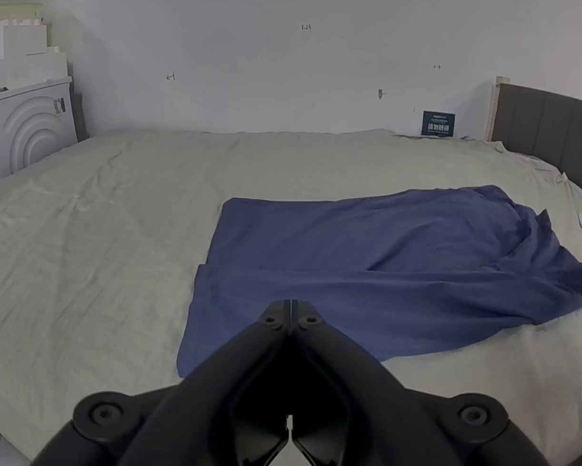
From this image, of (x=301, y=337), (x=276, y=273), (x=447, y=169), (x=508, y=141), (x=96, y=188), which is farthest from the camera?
(x=508, y=141)

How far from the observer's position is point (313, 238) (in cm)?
42.8

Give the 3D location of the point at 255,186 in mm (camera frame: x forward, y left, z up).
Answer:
(590, 79, 102)

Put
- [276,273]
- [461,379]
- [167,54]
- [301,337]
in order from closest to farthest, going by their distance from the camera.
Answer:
[301,337]
[461,379]
[276,273]
[167,54]

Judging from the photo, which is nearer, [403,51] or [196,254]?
[196,254]

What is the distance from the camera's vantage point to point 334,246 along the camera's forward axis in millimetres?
412

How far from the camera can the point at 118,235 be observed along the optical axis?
419mm

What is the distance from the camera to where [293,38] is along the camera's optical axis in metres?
0.922

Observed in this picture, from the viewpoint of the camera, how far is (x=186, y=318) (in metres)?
0.299

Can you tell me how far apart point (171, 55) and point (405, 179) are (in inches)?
44.90

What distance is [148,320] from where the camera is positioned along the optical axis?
0.289 m

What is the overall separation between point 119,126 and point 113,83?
0.240 meters

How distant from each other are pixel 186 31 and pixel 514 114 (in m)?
1.502

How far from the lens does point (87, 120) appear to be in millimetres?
1165

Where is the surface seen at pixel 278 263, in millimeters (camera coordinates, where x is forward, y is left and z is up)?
(382, 18, -44)

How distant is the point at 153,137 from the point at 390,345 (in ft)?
3.693

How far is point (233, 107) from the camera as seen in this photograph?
110.7 cm

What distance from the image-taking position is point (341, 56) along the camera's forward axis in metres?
0.953

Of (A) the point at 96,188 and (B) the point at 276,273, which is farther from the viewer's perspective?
(A) the point at 96,188

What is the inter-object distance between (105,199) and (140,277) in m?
0.309

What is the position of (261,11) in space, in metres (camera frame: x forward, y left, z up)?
(0.859, 0.129, 0.920)

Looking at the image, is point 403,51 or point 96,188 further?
point 403,51

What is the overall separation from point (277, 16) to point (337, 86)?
40.7 cm
